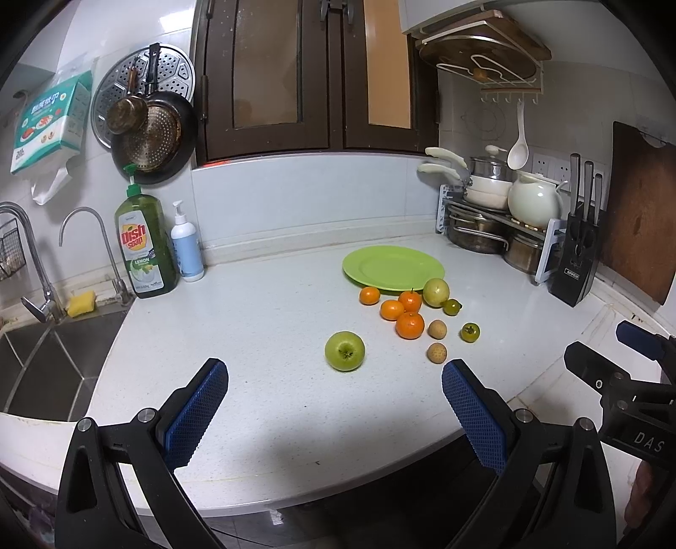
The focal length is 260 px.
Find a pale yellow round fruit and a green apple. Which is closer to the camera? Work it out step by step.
Pale yellow round fruit: pixel (436, 292), depth ≈ 41.8 cm
Green apple: pixel (344, 351), depth ≈ 30.3 cm
Depths: 30.3 < 41.8
Closer to the camera: green apple
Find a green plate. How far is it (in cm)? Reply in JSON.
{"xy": [393, 267], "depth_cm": 57.1}
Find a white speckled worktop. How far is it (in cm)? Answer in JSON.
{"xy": [254, 338], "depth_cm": 37.2}
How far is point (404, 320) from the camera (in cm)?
36.1
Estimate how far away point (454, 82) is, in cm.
58.7
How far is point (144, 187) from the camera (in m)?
0.456
